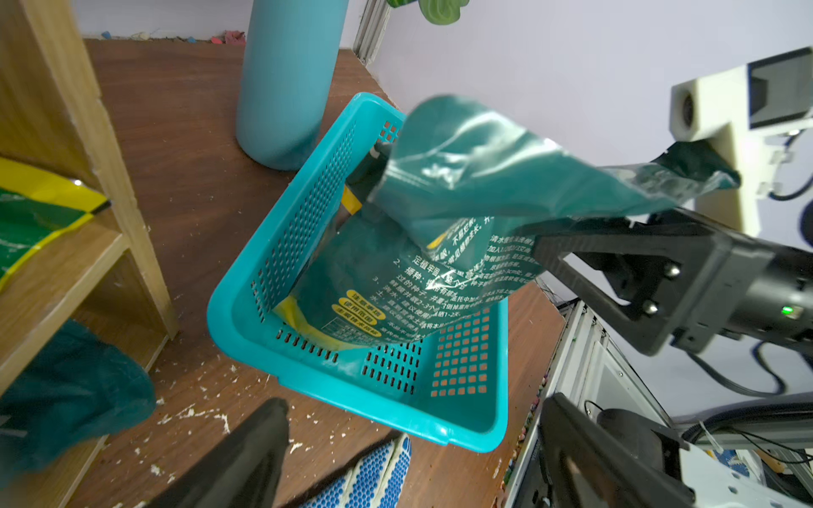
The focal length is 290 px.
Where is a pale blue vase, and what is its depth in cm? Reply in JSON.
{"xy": [294, 28], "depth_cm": 26.5}
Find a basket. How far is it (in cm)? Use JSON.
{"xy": [430, 387], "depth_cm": 32.2}
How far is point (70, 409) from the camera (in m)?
0.16
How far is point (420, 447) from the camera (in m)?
0.32
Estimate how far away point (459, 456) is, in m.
0.34
